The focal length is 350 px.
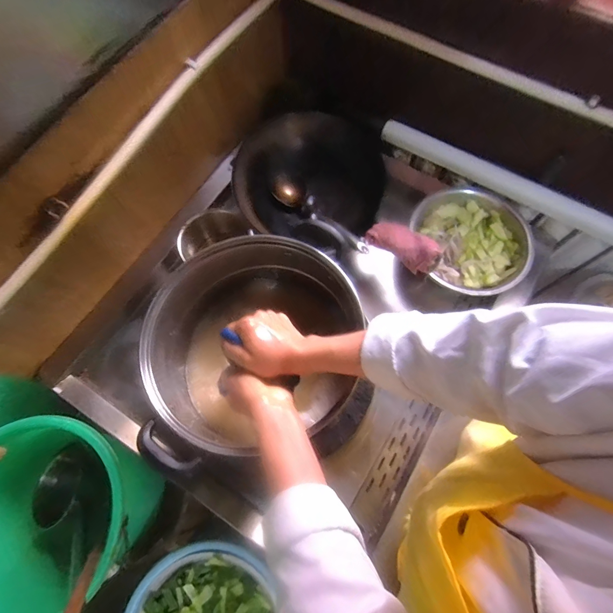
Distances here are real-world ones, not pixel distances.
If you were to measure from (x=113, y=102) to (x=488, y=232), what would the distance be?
775 mm

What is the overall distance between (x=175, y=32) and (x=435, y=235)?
0.635 metres

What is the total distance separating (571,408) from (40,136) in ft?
2.297

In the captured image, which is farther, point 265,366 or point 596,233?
point 596,233

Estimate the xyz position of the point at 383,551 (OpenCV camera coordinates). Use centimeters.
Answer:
(13.5, 42.8, 61.3)

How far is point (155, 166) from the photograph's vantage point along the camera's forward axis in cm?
70.6

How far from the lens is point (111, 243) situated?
2.314ft

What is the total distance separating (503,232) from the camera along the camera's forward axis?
789 millimetres

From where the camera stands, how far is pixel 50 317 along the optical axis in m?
0.683

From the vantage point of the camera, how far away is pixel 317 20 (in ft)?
2.378

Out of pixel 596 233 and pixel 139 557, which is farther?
pixel 139 557

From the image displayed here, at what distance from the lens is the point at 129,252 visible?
76.5 centimetres

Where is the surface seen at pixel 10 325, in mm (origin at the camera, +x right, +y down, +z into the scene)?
(-527, 34, 625)

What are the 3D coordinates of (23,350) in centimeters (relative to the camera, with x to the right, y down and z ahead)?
(-53.4, 8.3, 66.3)

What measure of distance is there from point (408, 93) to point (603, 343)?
710 mm

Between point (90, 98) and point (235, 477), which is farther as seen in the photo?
point (235, 477)

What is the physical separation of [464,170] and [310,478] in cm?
75.9

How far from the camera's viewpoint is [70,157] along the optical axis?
550 millimetres

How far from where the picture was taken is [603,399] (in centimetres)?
23.1

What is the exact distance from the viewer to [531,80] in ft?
2.017

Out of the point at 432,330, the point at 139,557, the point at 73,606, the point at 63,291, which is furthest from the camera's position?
the point at 139,557

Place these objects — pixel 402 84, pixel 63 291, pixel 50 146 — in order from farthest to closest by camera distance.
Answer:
pixel 402 84, pixel 63 291, pixel 50 146

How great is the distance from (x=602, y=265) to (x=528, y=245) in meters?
0.224
